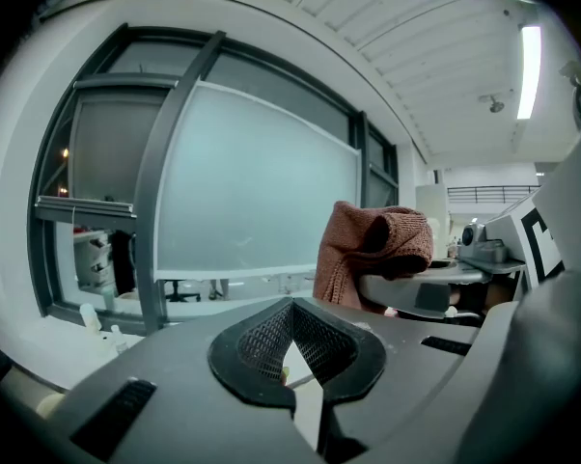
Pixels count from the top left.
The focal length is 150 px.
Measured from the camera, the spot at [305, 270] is 1.164 m away.
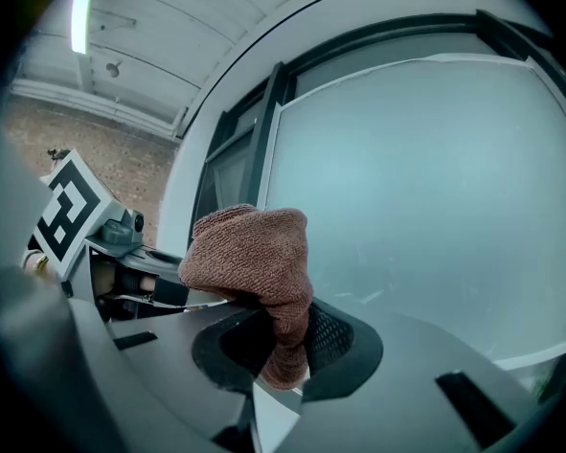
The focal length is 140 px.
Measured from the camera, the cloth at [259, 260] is 0.076 m away.
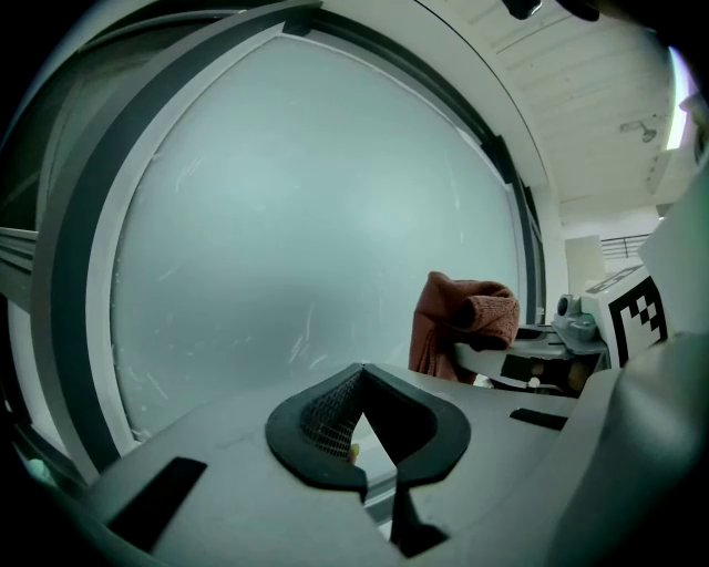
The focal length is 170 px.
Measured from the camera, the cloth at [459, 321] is 0.132 m away.
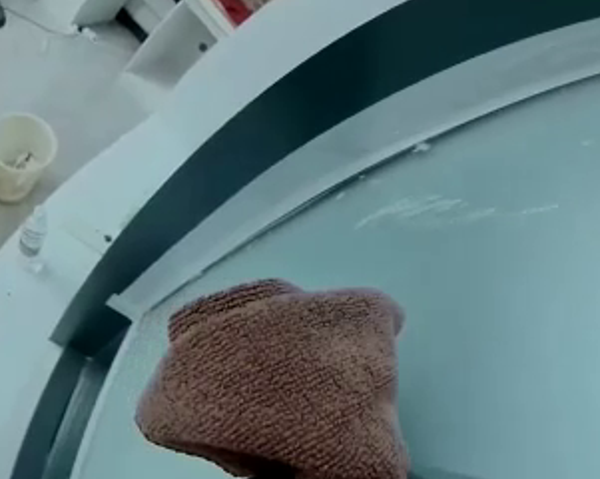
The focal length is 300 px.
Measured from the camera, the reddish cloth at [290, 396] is 0.068 m away.
